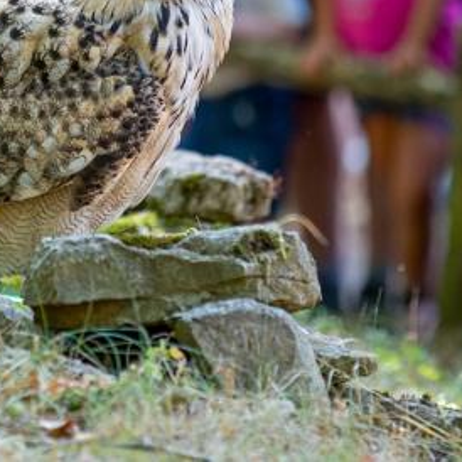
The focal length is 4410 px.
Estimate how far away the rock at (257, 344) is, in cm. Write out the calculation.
Edge pixels: (173, 334), (316, 357)
Physical span ≈ 30.3 cm
Span in the image = √((316 - 173)² + (357 - 334)²) = 145 px
Depth = focal length · physical span / span in the image = 4410 · 30.3 / 145 = 921.5 cm
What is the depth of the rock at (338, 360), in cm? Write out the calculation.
Edge pixels: (306, 331), (377, 369)
Physical span ≈ 17.6 cm
Span in the image = √((377 - 306)² + (369 - 331)²) = 81 px
Depth = focal length · physical span / span in the image = 4410 · 17.6 / 81 = 958.2 cm
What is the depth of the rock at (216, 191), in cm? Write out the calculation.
Edge pixels: (154, 182), (273, 200)
Physical span ≈ 33.2 cm
Span in the image = √((273 - 154)² + (200 - 182)²) = 120 px
Depth = focal length · physical span / span in the image = 4410 · 33.2 / 120 = 1220.1 cm
